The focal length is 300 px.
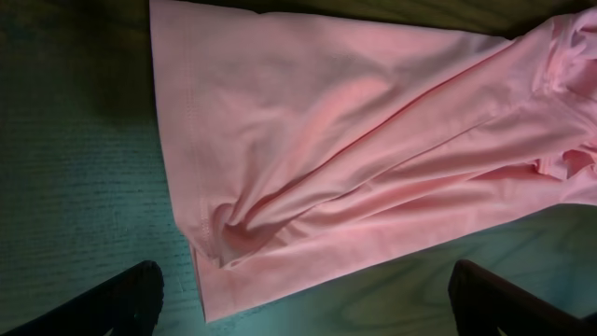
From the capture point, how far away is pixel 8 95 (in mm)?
142

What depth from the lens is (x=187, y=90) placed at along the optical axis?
15.4 centimetres

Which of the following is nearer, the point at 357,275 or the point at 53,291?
the point at 53,291

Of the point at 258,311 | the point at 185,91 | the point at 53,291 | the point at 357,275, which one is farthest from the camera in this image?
the point at 357,275

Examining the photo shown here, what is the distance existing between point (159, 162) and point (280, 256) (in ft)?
0.340

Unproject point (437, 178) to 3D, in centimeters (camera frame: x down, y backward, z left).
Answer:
(0.8, -23.9, -10.8)

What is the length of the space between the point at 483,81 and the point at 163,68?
0.232 metres

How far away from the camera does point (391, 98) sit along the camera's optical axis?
206 millimetres

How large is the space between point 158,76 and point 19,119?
7.0 centimetres

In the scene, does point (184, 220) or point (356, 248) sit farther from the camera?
point (356, 248)

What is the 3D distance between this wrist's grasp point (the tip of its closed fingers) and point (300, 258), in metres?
0.136

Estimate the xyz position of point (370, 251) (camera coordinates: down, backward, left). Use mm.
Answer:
(70, -254, -58)

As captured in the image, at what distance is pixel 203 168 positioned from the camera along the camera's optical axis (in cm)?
16.8

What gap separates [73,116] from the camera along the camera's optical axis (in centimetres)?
15.3

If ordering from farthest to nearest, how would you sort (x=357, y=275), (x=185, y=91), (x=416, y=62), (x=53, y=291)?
1. (x=357, y=275)
2. (x=416, y=62)
3. (x=53, y=291)
4. (x=185, y=91)

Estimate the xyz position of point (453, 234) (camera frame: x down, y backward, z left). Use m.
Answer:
(0.063, -0.287, -0.145)

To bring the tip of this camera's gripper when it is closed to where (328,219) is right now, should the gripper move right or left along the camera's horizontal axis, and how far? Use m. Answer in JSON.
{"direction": "right", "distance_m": 0.020}

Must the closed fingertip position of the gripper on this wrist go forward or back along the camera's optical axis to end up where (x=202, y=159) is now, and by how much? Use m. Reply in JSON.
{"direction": "forward", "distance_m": 0.071}

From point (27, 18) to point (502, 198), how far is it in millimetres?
359

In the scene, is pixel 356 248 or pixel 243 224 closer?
pixel 243 224

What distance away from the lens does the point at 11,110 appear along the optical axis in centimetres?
14.3

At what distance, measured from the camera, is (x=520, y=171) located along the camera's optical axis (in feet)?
0.946

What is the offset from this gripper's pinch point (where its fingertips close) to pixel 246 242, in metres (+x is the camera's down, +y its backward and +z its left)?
(0.012, -0.092, 0.033)

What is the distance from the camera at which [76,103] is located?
152 mm

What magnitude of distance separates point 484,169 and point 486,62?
87 mm

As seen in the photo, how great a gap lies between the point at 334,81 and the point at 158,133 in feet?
0.357

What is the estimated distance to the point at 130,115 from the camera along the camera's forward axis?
0.163m
